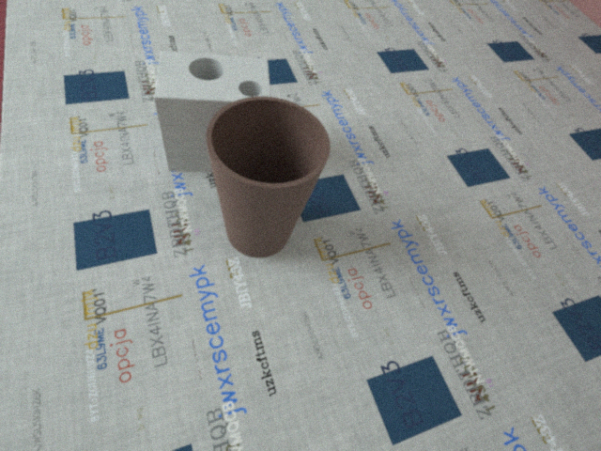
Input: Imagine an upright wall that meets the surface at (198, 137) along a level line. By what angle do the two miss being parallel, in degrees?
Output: 0
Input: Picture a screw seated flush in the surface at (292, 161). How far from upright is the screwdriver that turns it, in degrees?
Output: 84
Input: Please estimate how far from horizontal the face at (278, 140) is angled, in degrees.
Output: 84
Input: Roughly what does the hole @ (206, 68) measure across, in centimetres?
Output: 2.6
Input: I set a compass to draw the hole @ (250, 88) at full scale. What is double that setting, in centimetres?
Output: 1.7
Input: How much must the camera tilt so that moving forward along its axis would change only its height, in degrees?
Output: 33
